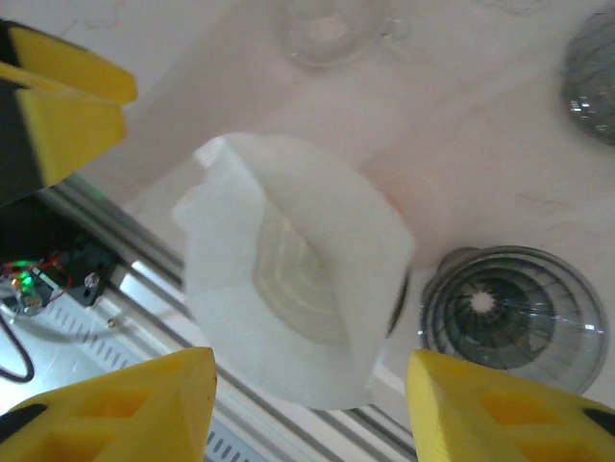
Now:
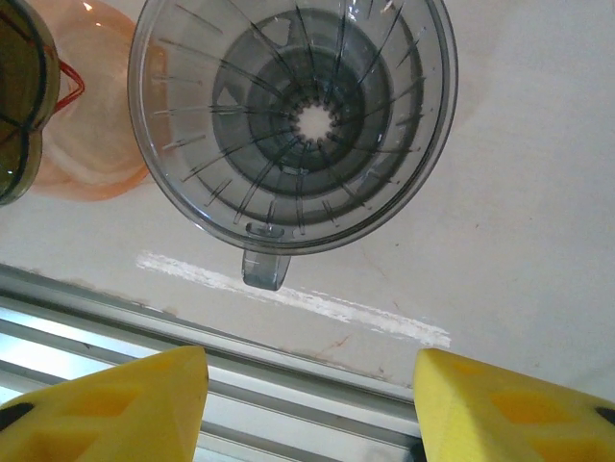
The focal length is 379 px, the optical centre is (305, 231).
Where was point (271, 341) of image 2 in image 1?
[398, 418]
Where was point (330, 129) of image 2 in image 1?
[490, 309]
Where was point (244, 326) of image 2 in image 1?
[383, 402]
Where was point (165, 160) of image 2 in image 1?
[428, 333]
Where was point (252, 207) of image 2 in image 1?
hidden
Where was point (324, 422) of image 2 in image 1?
out of view
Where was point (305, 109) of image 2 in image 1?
[479, 291]
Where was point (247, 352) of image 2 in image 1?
[377, 418]
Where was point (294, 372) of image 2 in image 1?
[404, 443]
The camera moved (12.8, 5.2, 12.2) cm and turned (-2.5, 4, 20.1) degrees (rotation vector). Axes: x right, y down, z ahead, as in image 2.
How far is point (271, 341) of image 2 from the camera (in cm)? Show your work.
Match in image 1: (398, 418)
Lens distortion: small
With the camera's turn undone = (398, 418) rotated by (2.5, -4, -20.1) degrees = (423, 358)
Parallax in x = 423 - 271 = 152 px
Pixels from centre = 423 - 305 = 118 px
Depth = (focal length * move right - pixels from centre * move ahead) / parallax = (379 * 12.8 - 118 * 12.2) / 152 = (4851.2 - 1439.6) / 152 = 3411.6 / 152 = 22.4 cm
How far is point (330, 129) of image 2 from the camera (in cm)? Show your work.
Match in image 1: (490, 309)
Lens distortion: small
With the camera's turn undone = (490, 309) rotated by (2.5, -4, -20.1) degrees = (470, 229)
Parallax in x = 470 - 330 = 140 px
Pixels from centre = 470 - 305 = 165 px
Depth = (focal length * move right - pixels from centre * move ahead) / parallax = (379 * 12.8 - 165 * 12.2) / 140 = (4851.2 - 2013) / 140 = 2838.2 / 140 = 20.3 cm
